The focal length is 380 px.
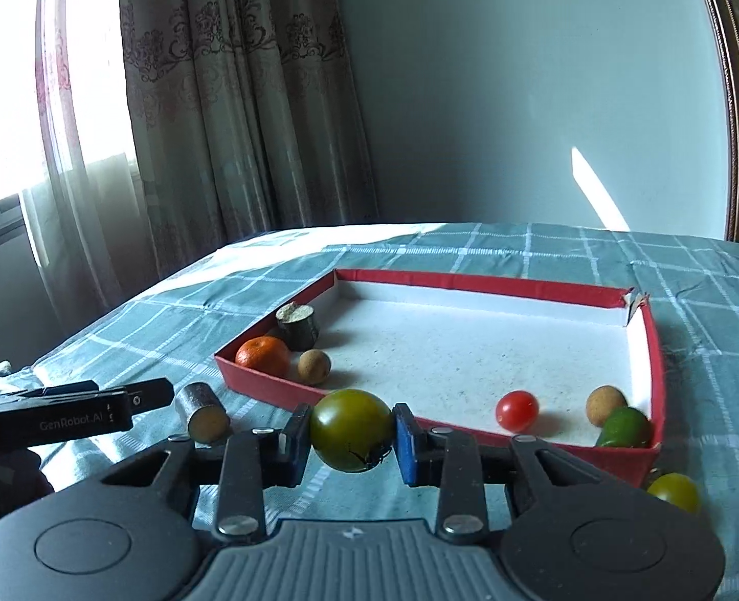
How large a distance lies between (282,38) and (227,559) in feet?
4.62

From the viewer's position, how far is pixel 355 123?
1.31 meters

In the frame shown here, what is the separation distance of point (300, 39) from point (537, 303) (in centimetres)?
122.3

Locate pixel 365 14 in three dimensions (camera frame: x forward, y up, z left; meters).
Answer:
(1.112, 1.045, 0.001)

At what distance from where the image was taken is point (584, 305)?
307 millimetres

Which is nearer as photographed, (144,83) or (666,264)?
(666,264)

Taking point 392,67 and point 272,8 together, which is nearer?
point 272,8

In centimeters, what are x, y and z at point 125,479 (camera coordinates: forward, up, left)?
(6.4, -3.8, 5.3)

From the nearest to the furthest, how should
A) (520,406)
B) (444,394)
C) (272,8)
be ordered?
(520,406), (444,394), (272,8)

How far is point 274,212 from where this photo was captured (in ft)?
3.73

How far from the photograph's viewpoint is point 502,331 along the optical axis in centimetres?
31.9

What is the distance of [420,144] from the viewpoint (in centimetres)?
123.0

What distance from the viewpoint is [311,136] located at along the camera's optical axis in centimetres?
121.9

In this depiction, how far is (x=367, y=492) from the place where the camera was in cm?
19.5

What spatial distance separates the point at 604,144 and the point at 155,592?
3.827 ft

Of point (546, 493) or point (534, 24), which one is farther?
point (534, 24)

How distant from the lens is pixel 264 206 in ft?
3.52

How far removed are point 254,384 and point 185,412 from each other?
2.22 inches

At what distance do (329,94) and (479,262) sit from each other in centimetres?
104.6

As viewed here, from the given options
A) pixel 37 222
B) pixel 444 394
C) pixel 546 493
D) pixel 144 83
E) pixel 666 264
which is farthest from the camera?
pixel 144 83

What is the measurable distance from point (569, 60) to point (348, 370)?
3.471 feet

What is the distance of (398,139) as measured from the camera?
1.27 metres

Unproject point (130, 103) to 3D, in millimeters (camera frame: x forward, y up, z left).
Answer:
(714, 495, 577)
